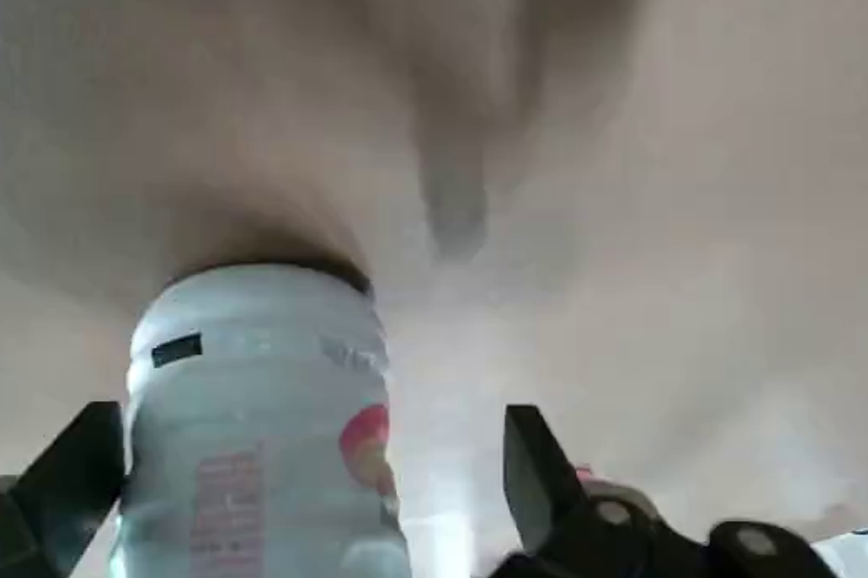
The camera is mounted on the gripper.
Exercise: find the lateral displacement from the fingertips to the bottle near <259, 493>. Measure in centimeters. Positive means left. -> 0.8
Can you tell how far the bottle near <259, 493> is from the camera, in centimeters? -> 11.7
